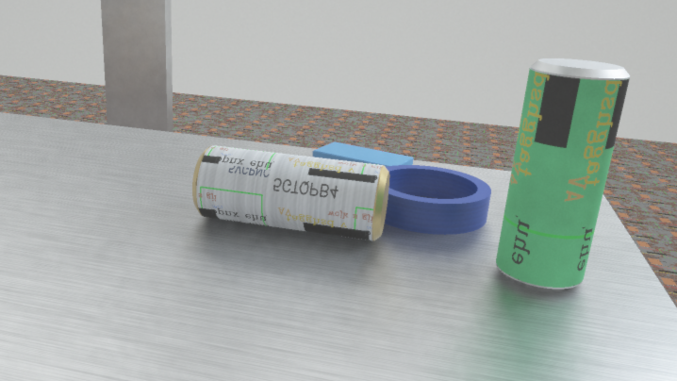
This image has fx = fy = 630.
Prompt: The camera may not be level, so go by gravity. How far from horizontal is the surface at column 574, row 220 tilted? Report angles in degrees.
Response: Roughly 90 degrees.

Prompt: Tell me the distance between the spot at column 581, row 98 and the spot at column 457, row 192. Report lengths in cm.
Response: Roughly 19 centimetres.

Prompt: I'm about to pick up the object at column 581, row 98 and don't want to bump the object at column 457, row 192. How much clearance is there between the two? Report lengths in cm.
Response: Roughly 5 centimetres.

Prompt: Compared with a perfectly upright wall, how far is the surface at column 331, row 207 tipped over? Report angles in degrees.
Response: Roughly 5 degrees.

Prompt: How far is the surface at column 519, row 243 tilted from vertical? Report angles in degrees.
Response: Roughly 0 degrees.

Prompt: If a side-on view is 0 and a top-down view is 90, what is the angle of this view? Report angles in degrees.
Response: Roughly 19 degrees.

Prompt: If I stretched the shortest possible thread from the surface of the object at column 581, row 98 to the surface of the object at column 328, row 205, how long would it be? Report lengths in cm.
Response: Roughly 8 centimetres.

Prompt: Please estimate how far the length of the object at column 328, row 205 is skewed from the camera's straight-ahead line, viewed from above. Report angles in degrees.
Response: Roughly 81 degrees.

